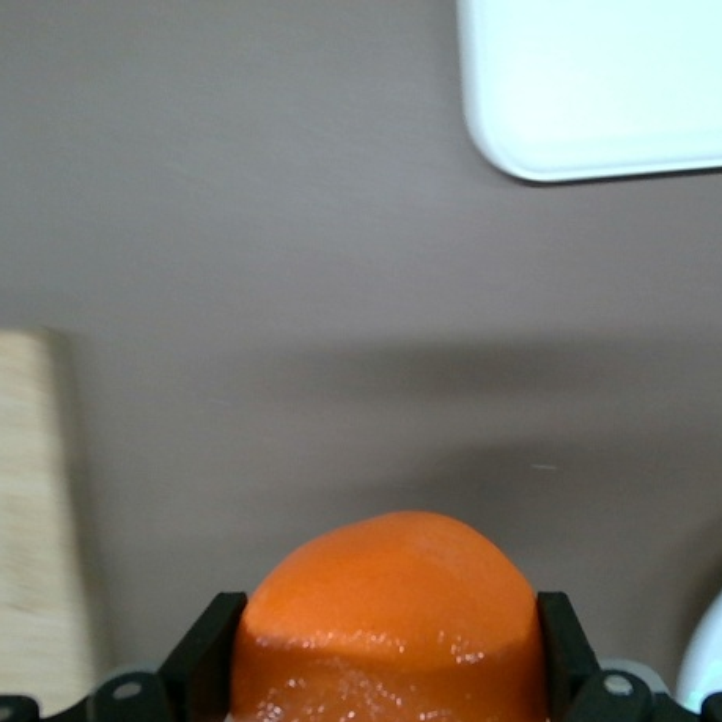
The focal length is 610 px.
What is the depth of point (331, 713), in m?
0.12
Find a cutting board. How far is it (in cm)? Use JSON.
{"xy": [7, 628], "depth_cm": 33.0}
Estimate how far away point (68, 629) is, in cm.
33.0
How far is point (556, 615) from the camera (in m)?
0.14
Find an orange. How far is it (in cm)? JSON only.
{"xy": [387, 637], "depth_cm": 12.5}
